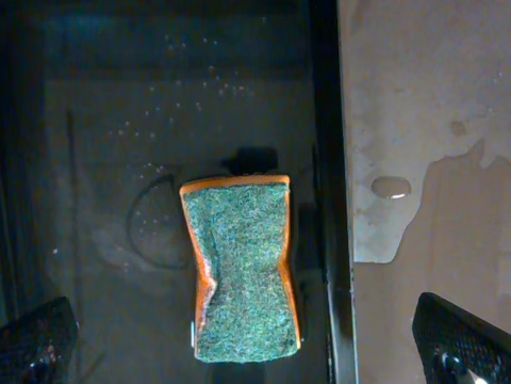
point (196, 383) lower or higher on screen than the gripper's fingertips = lower
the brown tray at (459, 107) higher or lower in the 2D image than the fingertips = higher
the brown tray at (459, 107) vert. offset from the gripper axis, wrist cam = up: 31 millimeters
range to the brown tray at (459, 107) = 189 millimeters
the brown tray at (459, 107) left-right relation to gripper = right
